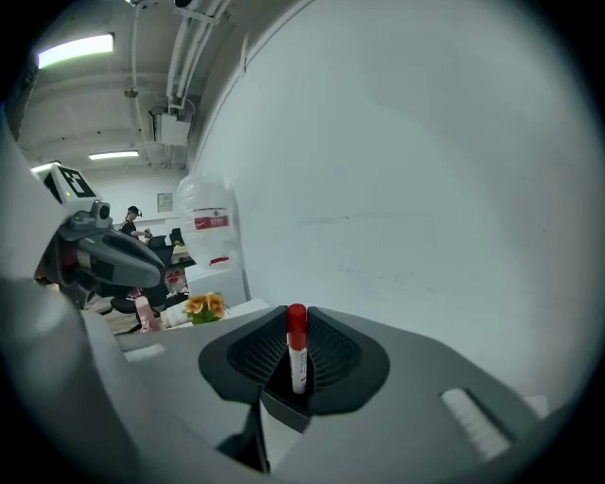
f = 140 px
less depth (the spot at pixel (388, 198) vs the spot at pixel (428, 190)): the spot at pixel (428, 190)
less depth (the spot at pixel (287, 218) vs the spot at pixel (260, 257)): the spot at pixel (287, 218)
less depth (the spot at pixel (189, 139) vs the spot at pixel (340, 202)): the spot at pixel (340, 202)
